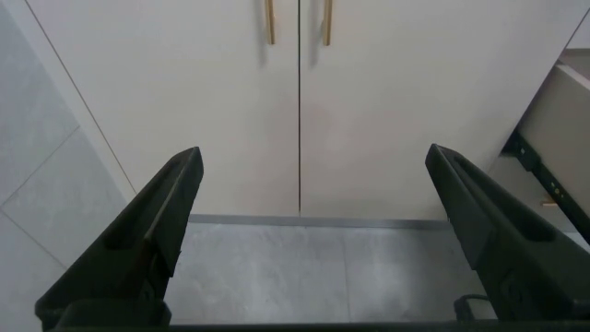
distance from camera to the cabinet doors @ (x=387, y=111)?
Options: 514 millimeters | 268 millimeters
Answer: 514 millimeters
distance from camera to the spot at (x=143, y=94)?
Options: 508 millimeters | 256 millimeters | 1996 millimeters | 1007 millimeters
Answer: 508 millimeters
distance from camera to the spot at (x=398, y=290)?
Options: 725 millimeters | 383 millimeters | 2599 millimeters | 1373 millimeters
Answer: 725 millimeters
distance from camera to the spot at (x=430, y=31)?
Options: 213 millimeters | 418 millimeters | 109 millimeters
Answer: 418 millimeters
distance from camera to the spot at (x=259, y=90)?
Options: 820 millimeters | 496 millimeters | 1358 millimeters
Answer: 496 millimeters
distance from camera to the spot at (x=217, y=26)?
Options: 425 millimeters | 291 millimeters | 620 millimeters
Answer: 425 millimeters
